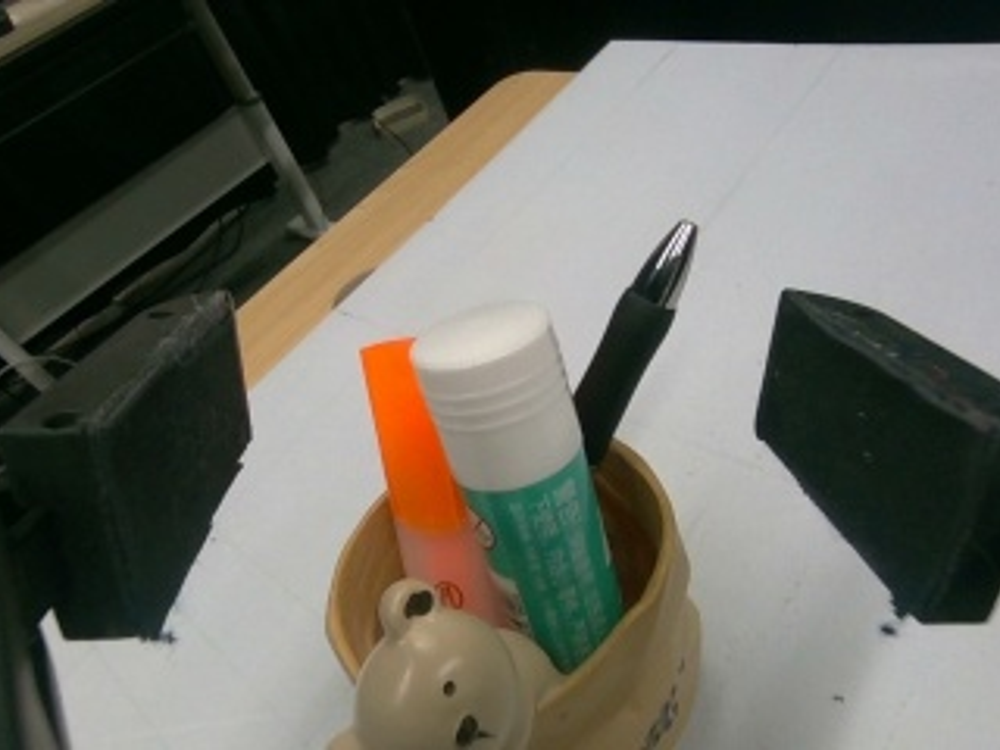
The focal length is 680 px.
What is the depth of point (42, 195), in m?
1.38
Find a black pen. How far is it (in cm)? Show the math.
Pixel: (626, 351)
Endpoints: (606, 325), (654, 349)
Span in the image = sqrt((654 - 606)**2 + (349 - 325)**2) = 54 px
Actual span ~ 1.1 cm
Depth = focal length * actual span / span in the image = 680 * 1.1 / 54 = 13.9 cm
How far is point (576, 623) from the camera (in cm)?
13.2
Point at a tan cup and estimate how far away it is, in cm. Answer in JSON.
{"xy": [642, 664], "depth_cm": 13.1}
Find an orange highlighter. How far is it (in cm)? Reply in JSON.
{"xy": [417, 470], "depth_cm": 14.1}
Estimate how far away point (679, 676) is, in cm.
15.3
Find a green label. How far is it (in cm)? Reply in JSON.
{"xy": [545, 560], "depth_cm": 12.5}
